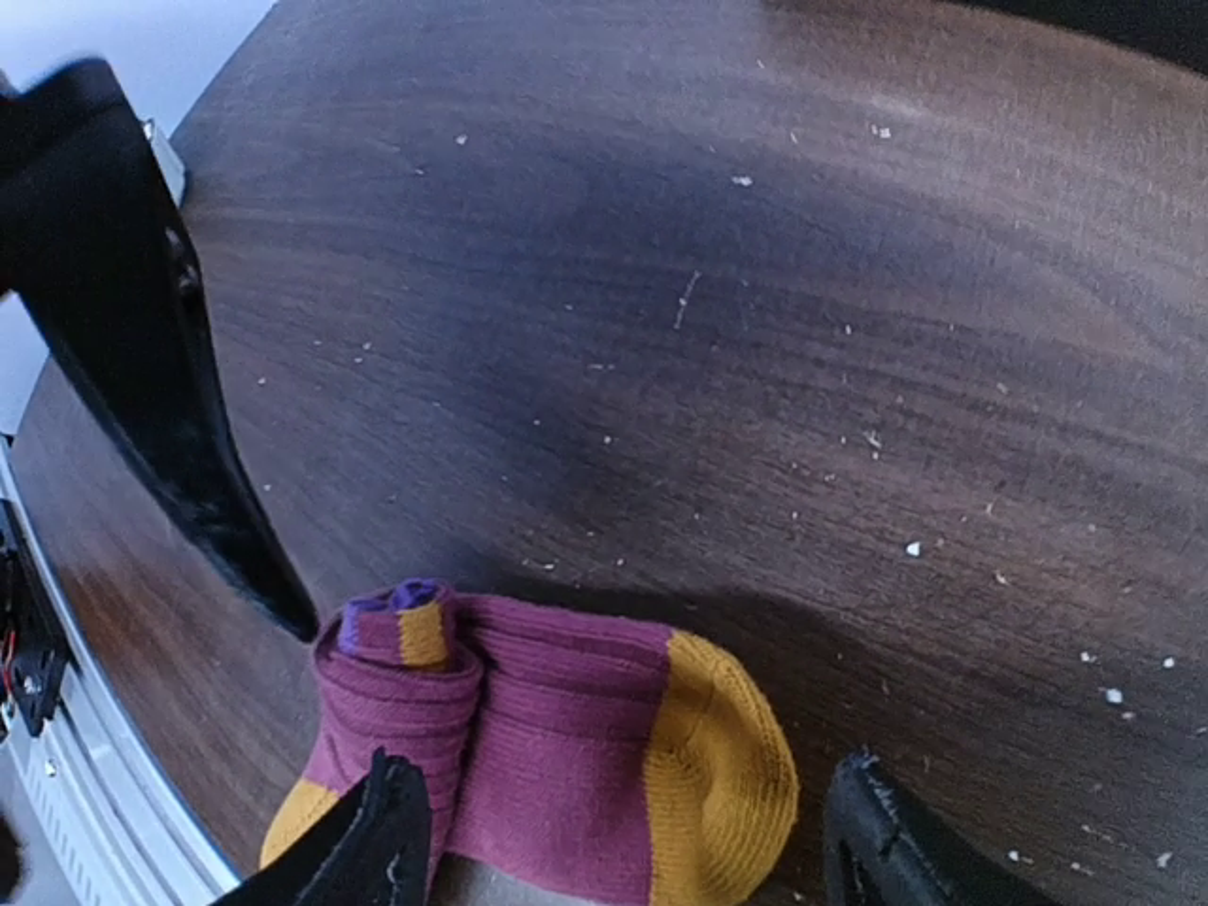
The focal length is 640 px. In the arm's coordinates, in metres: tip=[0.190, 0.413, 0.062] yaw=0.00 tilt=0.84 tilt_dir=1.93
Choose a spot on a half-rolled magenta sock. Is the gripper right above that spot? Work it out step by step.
Half-rolled magenta sock: at (601, 755)
Spot straight below the gripper: (689, 761)
Gap right in the image ≈ -0.021 m
Gap up in the image ≈ 0.001 m
Image right, in the arm's axes = (cos(yaw), sin(yaw)) = (cos(0.00), sin(0.00)) = (1.000, 0.000)
Image up, in the arm's axes = (-sin(yaw), cos(yaw)) = (0.000, 1.000)
Move = gap right × image right + gap up × image up = -0.021 × (1.000, 0.000) + 0.001 × (0.000, 1.000) = (-0.021, 0.001) m
Target = tip + move = (0.190, 0.413) + (-0.021, 0.001) = (0.169, 0.414) m
Length of the move = √((-0.021)² + 0.001²) = 0.021 m
Lined up (within 0.02 m)? 0.021 ≥ 0.02, so no
